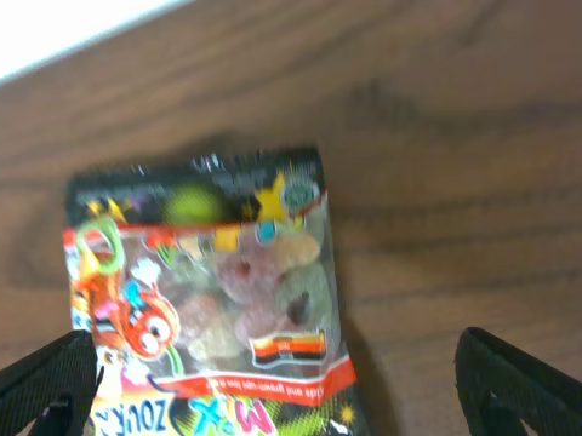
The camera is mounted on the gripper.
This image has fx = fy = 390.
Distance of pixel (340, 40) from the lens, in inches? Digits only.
6.1
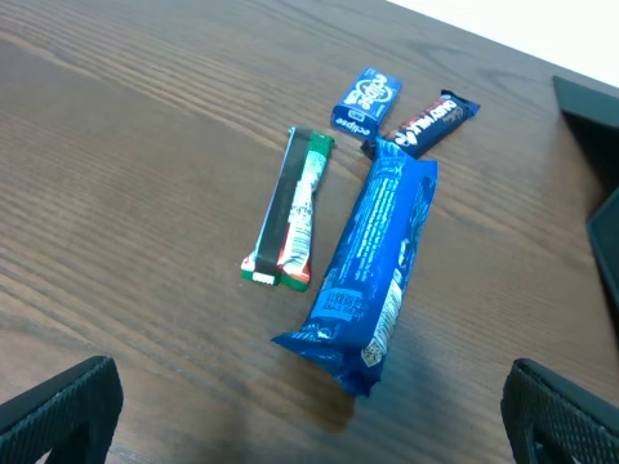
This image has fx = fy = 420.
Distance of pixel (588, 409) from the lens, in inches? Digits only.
2.7
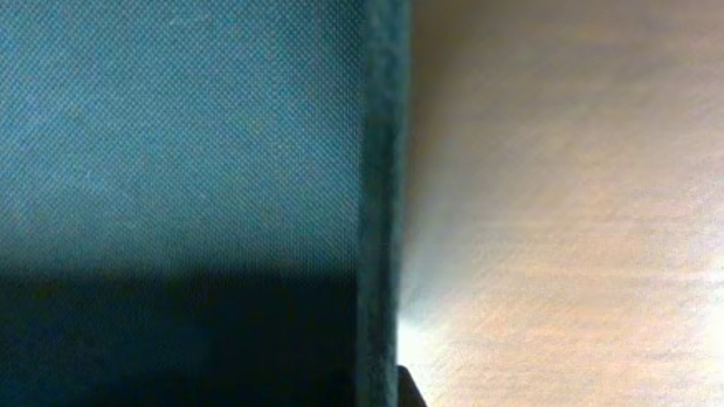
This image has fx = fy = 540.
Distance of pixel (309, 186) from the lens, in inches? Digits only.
5.2
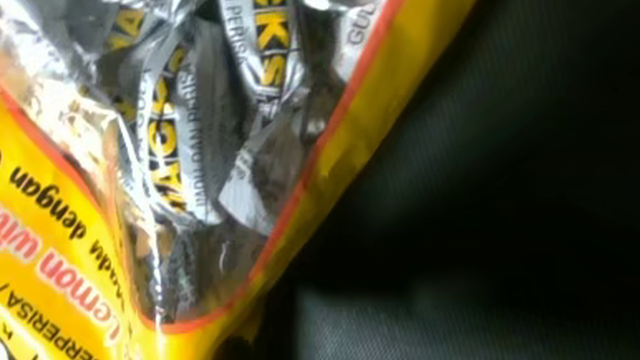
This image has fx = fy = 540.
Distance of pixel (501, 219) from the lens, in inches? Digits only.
3.9
